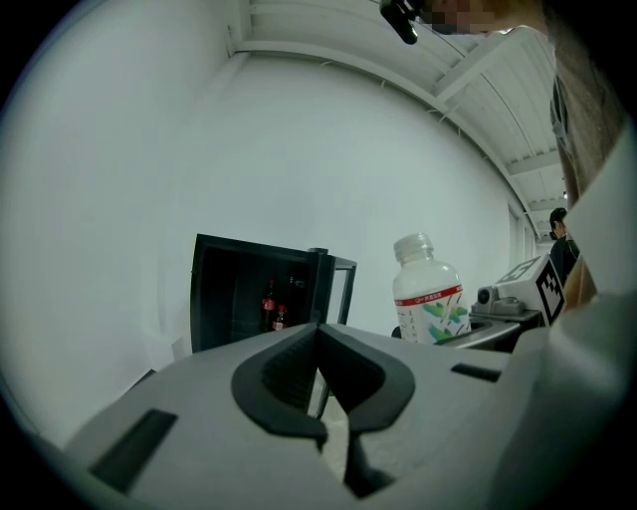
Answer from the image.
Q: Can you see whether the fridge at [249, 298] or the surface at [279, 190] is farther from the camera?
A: The surface at [279, 190], it's more distant.
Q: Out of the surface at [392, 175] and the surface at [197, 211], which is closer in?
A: The surface at [197, 211] is nearer the lens.
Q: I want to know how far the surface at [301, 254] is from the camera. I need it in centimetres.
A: I'd say 42.1 centimeters.
